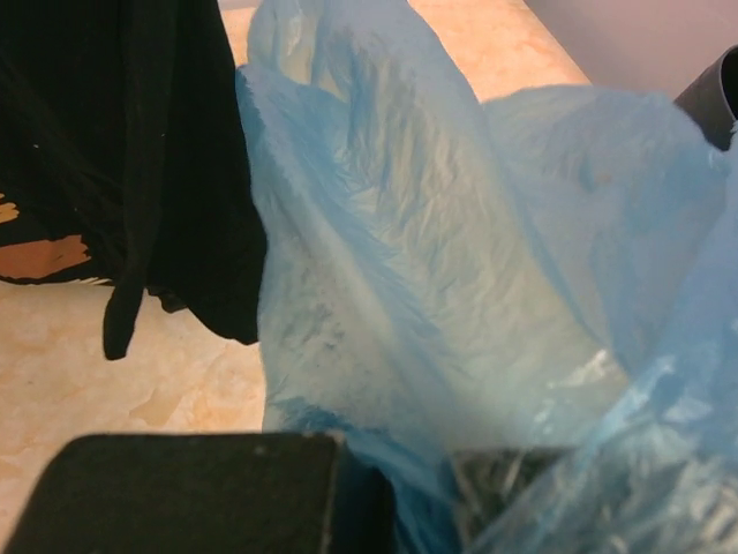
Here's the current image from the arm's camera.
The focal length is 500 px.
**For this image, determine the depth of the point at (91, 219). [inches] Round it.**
13 inches

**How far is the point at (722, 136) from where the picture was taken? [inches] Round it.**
16 inches

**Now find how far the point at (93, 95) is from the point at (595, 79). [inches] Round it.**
35 inches

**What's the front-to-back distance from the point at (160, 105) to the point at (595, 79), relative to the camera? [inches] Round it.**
27 inches

